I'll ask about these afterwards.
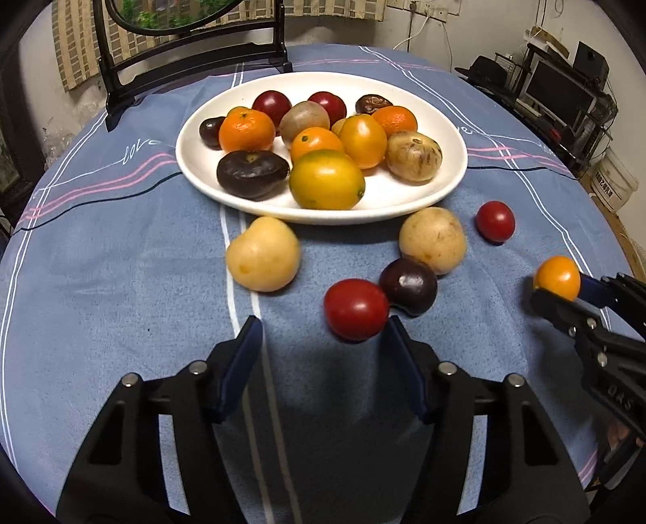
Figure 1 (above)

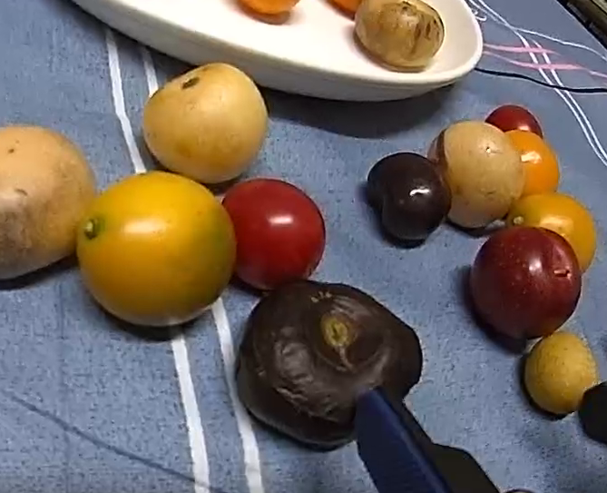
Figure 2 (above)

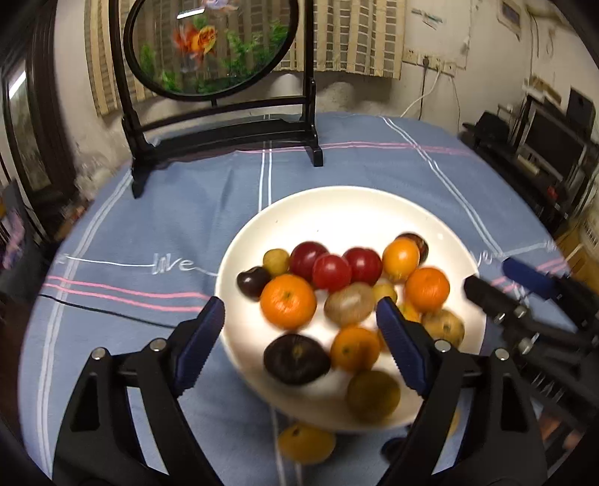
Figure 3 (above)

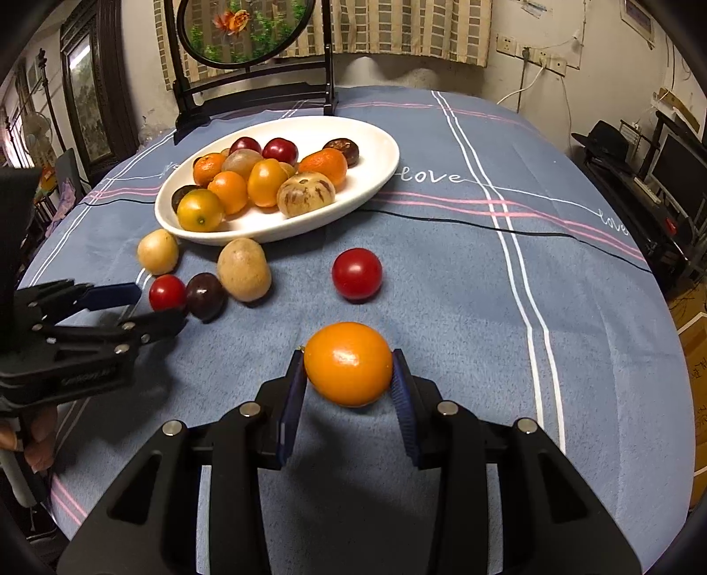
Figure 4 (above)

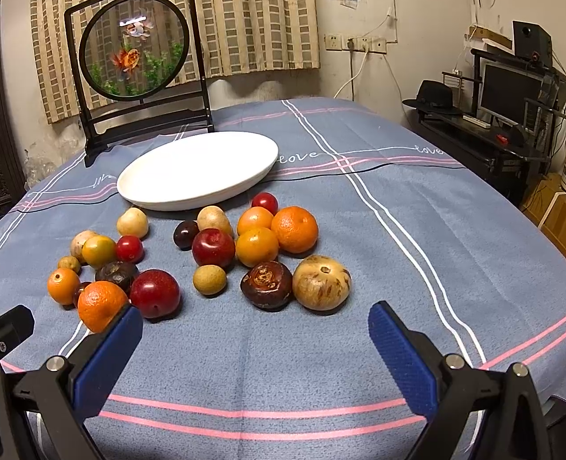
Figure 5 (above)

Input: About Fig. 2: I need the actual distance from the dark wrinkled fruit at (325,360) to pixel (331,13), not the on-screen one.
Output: 22.2 centimeters.
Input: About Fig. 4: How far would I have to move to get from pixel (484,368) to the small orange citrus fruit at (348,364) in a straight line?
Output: 8.6 centimeters.
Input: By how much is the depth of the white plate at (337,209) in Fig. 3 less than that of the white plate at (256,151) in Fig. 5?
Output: 17.6 centimeters.
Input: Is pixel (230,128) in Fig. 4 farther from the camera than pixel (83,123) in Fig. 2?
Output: Yep.
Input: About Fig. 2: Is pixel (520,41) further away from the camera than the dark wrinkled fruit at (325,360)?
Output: Yep.
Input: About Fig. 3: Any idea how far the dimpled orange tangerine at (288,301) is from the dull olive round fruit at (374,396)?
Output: 9.2 centimeters.
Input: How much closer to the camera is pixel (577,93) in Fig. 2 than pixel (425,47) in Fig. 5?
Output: 73.9 centimeters.
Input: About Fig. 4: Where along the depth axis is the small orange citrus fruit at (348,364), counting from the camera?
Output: 9.9 centimeters.
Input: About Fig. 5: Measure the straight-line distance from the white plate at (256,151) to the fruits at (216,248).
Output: 26.5 centimeters.
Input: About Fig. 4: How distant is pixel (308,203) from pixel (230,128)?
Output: 37.3 centimeters.
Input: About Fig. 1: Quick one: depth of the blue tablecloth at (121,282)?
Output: 12.8 centimeters.
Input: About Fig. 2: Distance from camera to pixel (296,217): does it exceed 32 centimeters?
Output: Nope.
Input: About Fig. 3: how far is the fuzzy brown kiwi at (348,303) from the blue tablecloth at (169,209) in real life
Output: 28.1 centimeters.
